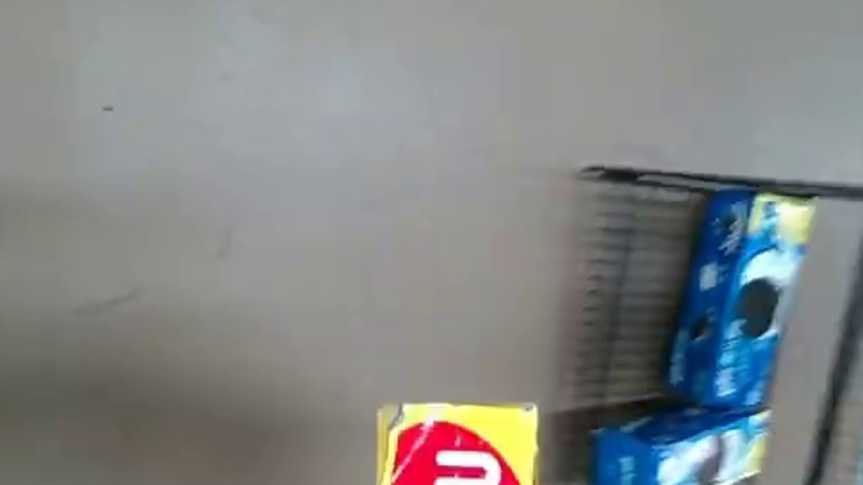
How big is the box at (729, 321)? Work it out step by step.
Actual size ~ 17.3 cm
Opposite edges: (706, 405), (765, 194)
Size in pixels = sqrt((765 - 706)**2 + (405 - 194)**2) = 219 px
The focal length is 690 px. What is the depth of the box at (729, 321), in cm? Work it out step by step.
Depth = focal length * actual size / size in pixels = 690 * 17.3 / 219 = 54.5 cm
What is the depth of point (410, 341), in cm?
50.6
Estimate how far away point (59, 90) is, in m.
0.373
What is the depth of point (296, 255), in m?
0.453
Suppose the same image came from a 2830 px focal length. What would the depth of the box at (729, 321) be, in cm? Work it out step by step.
Depth = focal length * actual size / size in pixels = 2830 * 17.3 / 219 = 223.6 cm
